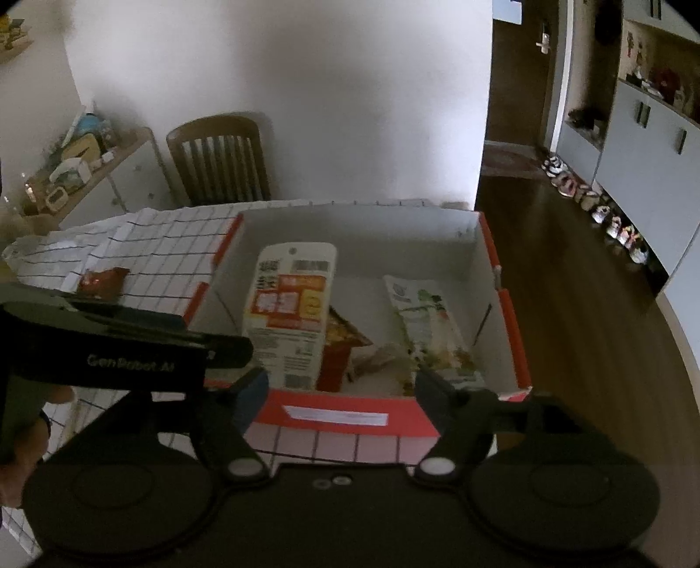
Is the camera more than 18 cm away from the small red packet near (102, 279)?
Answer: Yes
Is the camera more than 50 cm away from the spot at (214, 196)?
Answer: Yes
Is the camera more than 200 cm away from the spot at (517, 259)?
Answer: No
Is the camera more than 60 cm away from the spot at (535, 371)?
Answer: Yes
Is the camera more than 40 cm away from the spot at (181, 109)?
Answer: Yes
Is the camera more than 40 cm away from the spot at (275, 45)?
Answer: Yes
